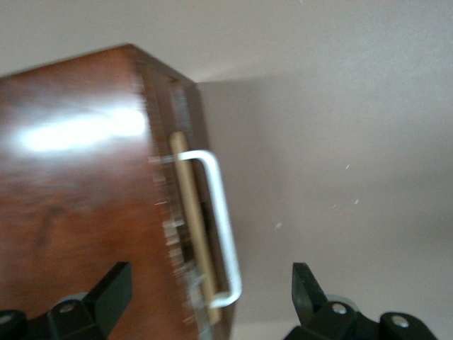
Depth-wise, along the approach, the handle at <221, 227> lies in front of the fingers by 5 inches.
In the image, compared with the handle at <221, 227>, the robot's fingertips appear lower.
